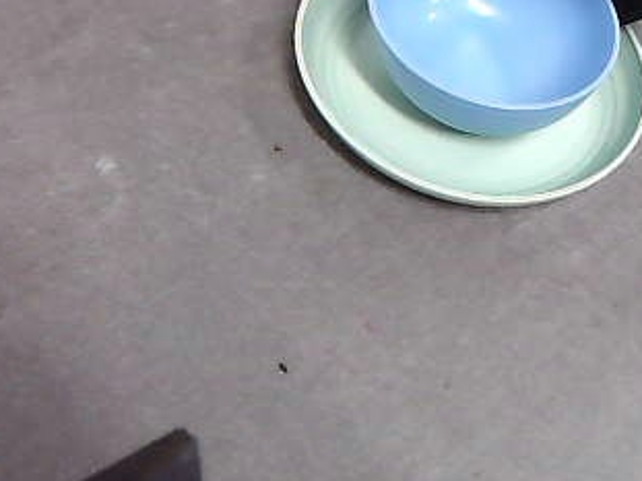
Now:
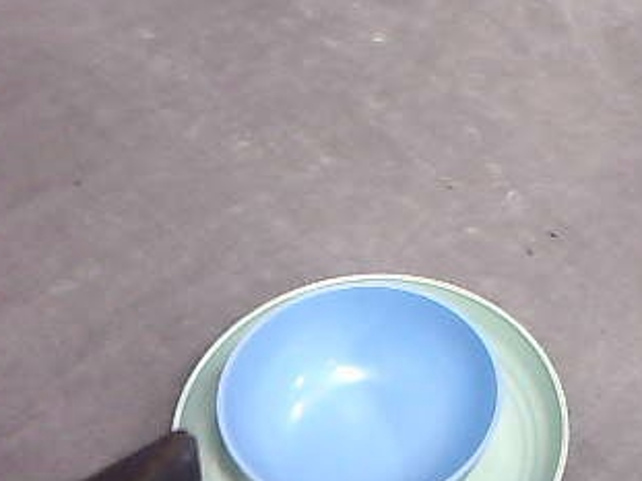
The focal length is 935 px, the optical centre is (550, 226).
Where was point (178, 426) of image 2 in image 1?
[156, 129]
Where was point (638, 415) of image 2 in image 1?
[630, 197]
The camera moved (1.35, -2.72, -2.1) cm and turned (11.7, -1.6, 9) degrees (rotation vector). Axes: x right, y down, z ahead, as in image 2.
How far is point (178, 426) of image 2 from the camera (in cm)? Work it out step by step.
Match in image 1: (156, 129)
Lens distortion: small
Without the rotation = (156, 129) rotated by (-11.7, 1.6, -9) degrees = (189, 381)
Parallax in y = 381 - 426 = -45 px
Pixels from centre = 381 - 226 = 155 px
Depth = (focal length * move down - pixels from centre * move ahead) / parallax = (935 * (-2.72) - 155 * (-2.1)) / (-45) = (-2543.2 - (-325.5)) / (-45) = -2217.7 / (-45) = 49.3 cm
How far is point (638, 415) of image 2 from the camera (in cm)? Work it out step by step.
Match in image 1: (630, 197)
Lens distortion: small
Without the rotation = (630, 197) rotated by (-11.7, 1.6, -9) degrees = (667, 374)
Parallax in y = 374 - 415 = -41 px
Pixels from centre = 374 - 226 = 148 px
Depth = (focal length * move down - pixels from centre * move ahead) / parallax = (935 * (-2.72) - 148 * (-2.1)) / (-41) = (-2543.2 - (-310.8)) / (-41) = -2232.4 / (-41) = 54.4 cm
